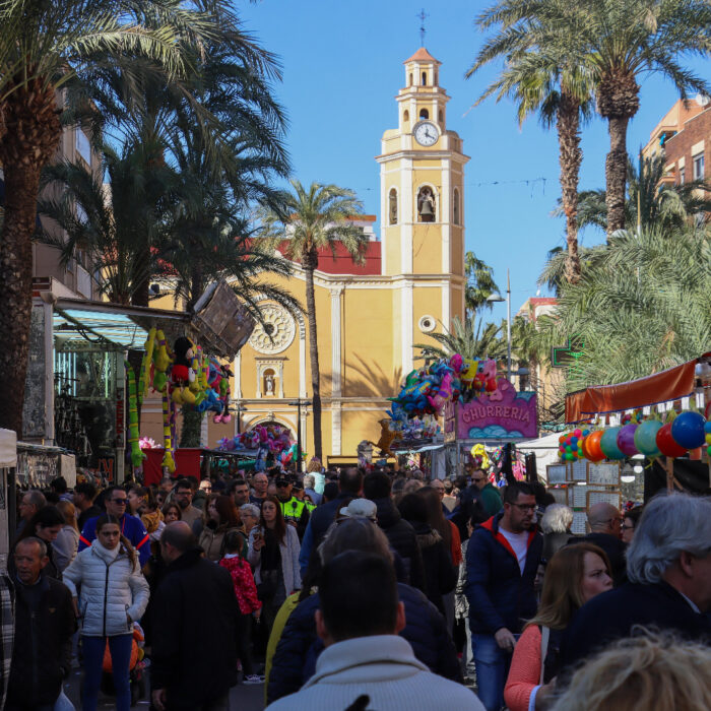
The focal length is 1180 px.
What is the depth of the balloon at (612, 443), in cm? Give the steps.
Endpoints: (608, 427), (614, 460)
Physical size ≈ 35.6 cm
Size in the image = sqrt((614 - 608)^2 + (460 - 427)^2) = 34 px
Depth = focal length * physical size / size in the image = 1180 * 35.6 / 34 = 1235.5 cm
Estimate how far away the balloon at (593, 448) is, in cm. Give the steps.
Endpoints: (595, 430), (595, 462)
Physical size ≈ 37.3 cm
Size in the image = 462 - 430 = 32 px
Depth = focal length * physical size / size in the image = 1180 * 37.3 / 32 = 1375.4 cm
